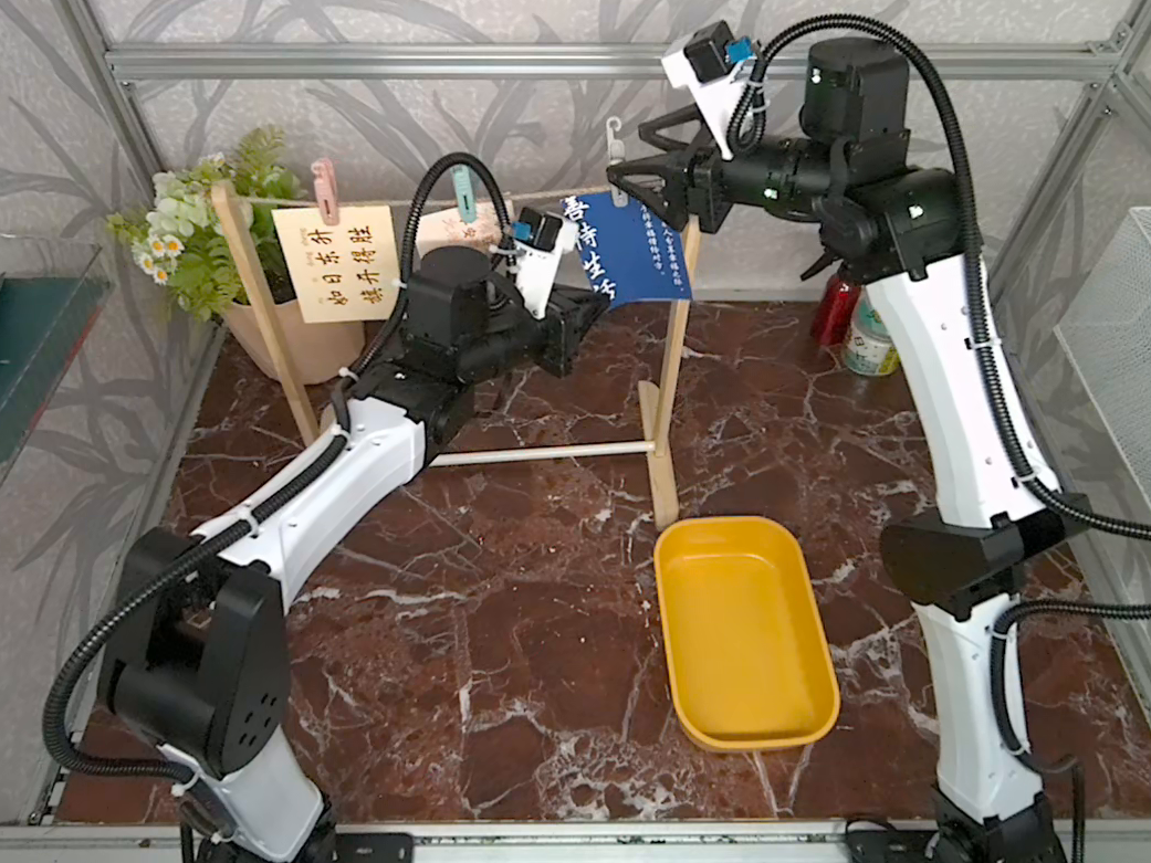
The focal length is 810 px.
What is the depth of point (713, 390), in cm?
112.4
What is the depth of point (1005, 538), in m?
0.53
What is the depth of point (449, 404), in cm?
64.3
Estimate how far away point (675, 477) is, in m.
1.02
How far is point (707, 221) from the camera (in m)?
0.64
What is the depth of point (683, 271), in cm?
77.3
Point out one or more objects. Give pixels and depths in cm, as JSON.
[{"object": "yellow plastic tray", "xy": [742, 578], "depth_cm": 94.5}]
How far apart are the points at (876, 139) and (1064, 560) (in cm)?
66.6
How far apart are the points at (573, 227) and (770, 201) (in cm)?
17.8
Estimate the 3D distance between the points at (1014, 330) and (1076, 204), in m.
0.22
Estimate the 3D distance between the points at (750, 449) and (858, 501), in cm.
14.6
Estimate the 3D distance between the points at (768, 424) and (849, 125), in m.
0.58
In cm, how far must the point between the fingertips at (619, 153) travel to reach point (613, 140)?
1.2
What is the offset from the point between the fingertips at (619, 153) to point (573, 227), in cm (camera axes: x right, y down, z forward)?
-4.0, 5.9, 2.6
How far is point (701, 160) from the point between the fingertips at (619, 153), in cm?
9.6
